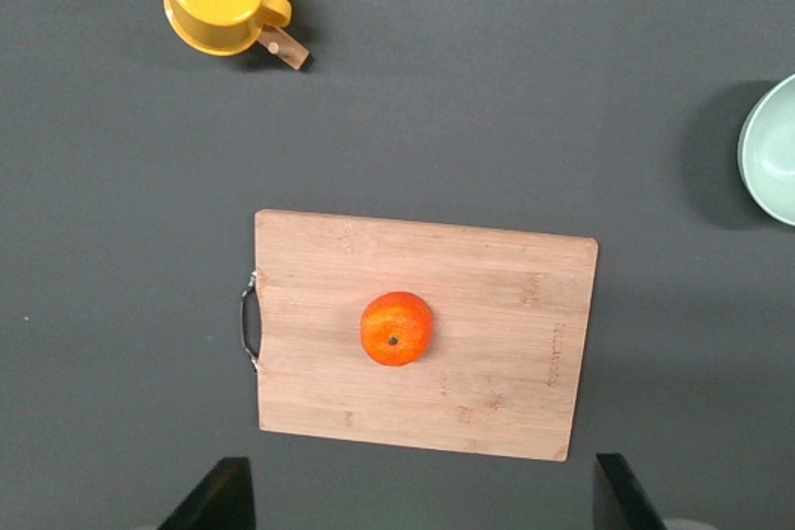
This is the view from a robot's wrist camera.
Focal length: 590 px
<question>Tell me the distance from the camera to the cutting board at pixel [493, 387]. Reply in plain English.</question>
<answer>Along the camera's viewing axis, the cutting board at pixel [493, 387] is 59.5cm out.</answer>
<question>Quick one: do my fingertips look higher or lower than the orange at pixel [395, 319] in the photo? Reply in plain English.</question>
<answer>In the photo, the fingertips appear lower than the orange at pixel [395, 319].</answer>
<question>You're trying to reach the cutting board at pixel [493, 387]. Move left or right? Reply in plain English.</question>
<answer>To center on the cutting board at pixel [493, 387], the arm must translate right.</answer>
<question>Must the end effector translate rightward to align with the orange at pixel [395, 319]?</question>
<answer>no</answer>
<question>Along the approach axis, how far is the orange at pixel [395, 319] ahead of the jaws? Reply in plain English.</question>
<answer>Looking down the gripper's axis, the fingertips are behind the orange at pixel [395, 319] by 36.3cm.</answer>
